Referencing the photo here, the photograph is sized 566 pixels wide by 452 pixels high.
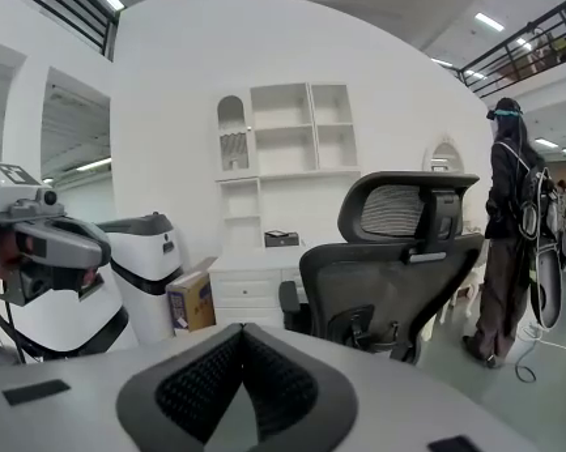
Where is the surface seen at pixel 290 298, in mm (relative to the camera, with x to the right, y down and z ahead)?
(41, 322, 852)

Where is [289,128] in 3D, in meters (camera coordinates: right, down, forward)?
(0.060, -0.674, 1.304)

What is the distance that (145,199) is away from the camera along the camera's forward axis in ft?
4.691

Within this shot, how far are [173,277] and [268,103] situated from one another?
1.508 m

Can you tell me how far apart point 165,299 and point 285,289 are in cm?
74.5

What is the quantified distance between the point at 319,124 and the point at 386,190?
42.50 inches

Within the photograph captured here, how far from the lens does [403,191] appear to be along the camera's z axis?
37.4cm

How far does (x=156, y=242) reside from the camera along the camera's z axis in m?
1.052

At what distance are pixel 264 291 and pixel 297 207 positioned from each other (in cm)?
73.4

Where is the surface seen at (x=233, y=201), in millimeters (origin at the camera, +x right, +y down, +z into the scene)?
(-367, -183, 1430)

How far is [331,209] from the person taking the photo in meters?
1.526

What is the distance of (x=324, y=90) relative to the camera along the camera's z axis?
1312 millimetres

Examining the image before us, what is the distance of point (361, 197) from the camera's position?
1.333 feet

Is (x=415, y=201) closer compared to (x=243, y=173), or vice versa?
(x=415, y=201)

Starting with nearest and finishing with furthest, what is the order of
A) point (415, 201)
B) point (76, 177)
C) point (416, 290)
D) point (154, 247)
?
1. point (415, 201)
2. point (416, 290)
3. point (154, 247)
4. point (76, 177)

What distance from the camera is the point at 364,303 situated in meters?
0.543

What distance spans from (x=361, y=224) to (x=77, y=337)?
93.2 cm

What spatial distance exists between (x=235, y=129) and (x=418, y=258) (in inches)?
49.28

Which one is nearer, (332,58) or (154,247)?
(154,247)

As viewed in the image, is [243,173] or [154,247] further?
[243,173]

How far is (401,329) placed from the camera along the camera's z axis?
1.978 ft

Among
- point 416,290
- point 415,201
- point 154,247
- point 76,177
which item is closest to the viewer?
point 415,201

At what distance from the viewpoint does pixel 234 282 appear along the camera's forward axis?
3.269ft
